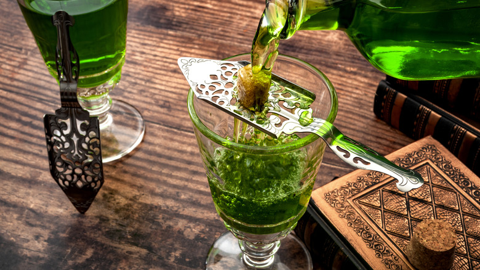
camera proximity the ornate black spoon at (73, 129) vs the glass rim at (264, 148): the glass rim
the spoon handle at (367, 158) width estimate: 1.2 cm
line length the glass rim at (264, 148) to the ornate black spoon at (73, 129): 18.7 cm
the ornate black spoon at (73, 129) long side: 14.8 cm
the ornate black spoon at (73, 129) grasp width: 4.0 cm
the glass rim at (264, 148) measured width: 8.0 cm
